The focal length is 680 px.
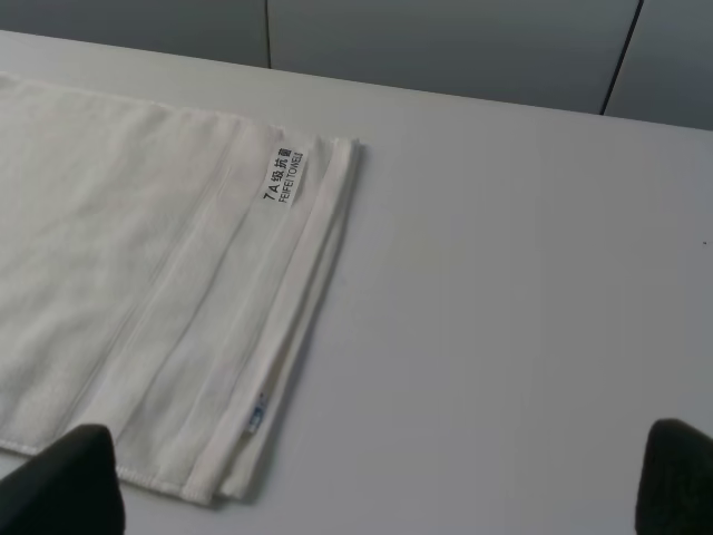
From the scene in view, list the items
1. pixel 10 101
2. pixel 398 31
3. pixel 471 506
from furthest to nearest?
1. pixel 398 31
2. pixel 10 101
3. pixel 471 506

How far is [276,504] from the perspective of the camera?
0.38m

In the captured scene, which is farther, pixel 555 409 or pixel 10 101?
pixel 10 101

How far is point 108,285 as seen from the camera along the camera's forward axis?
466 millimetres

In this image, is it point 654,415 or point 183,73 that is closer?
point 654,415

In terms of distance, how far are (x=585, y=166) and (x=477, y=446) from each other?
11.36 inches

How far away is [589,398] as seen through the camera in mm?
433

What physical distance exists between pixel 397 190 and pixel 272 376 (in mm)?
199

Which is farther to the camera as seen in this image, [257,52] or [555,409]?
[257,52]

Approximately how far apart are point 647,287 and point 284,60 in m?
0.48

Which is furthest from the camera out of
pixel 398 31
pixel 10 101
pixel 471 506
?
pixel 398 31

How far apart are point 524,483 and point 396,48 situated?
0.52 m

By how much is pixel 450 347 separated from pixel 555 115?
0.954 ft

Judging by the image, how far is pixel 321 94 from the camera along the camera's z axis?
63.0 cm

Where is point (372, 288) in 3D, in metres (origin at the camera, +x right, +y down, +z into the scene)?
(0.009, 0.013, 0.481)

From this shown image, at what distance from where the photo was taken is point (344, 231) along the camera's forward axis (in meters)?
0.52

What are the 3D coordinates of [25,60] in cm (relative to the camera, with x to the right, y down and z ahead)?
(-30.8, -19.3, 63.2)

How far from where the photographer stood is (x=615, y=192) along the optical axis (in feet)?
1.85

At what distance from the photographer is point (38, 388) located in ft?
1.35

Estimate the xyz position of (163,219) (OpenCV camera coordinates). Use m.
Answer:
(-0.147, -0.038, 0.510)

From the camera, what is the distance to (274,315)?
0.46 meters

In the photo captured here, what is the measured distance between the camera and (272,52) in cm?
78.1

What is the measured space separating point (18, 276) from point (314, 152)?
0.24m
